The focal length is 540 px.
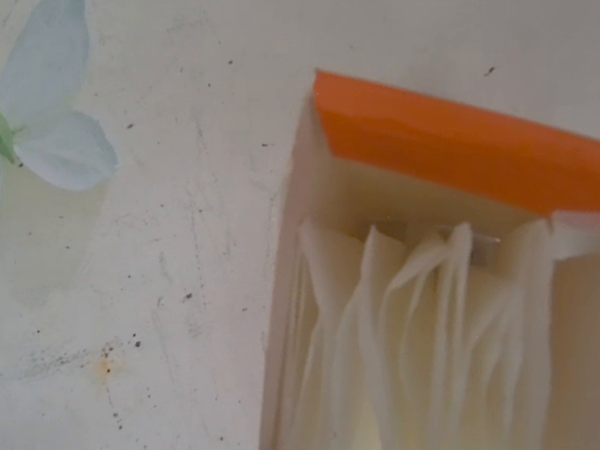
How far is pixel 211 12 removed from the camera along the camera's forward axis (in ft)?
0.743

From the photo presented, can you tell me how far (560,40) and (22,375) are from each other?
24.6 cm

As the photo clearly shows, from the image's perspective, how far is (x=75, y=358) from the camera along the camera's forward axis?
216mm

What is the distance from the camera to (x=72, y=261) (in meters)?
0.220

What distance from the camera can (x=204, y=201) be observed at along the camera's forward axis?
21.8cm

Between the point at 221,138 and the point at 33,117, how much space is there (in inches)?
3.23

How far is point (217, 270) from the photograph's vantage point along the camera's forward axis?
0.214m

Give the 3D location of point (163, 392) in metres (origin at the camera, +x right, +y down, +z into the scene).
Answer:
(-0.054, 0.063, 0.211)

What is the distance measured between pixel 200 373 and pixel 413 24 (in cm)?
15.3

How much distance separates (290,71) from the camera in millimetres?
220

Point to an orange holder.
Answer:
[491, 153]

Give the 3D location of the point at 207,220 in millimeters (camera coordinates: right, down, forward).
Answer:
(-37, -1, 217)

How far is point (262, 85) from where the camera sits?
0.221 metres

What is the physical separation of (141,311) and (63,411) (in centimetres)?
4.9

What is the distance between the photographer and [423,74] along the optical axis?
8.48 inches
